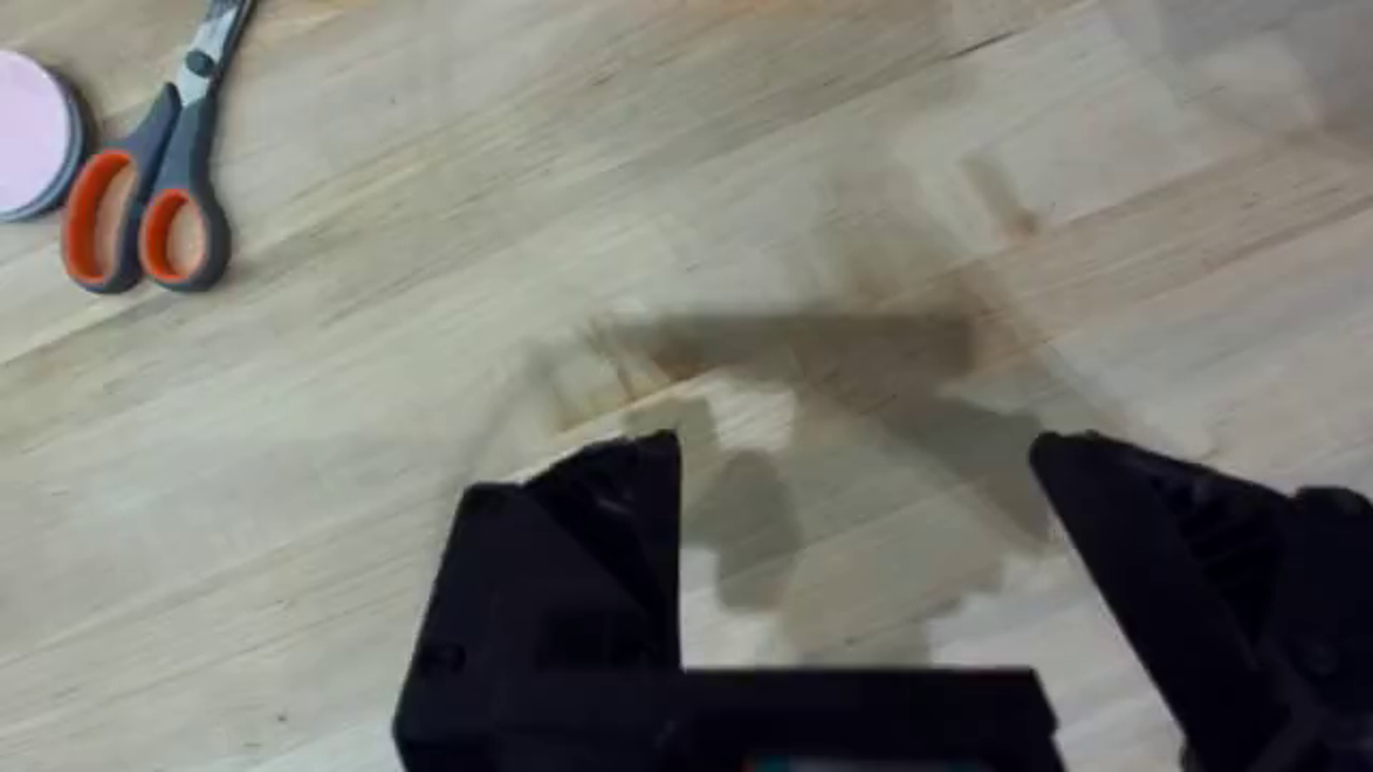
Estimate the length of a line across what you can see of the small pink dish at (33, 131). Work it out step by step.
True size ≈ 6.8 cm
Edge pixels: (42, 67), (42, 213)
Size in the image = 213 − 67 = 146 px
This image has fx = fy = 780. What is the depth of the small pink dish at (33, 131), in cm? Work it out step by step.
Distance = focal length × true size / size in the image = 780 × 6.8 / 146 = 36.3 cm
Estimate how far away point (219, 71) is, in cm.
37.8
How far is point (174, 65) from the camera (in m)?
0.384
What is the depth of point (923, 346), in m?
0.357
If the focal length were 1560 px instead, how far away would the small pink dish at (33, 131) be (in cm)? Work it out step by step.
Distance = focal length × true size / size in the image = 1560 × 6.8 / 146 = 72.7 cm
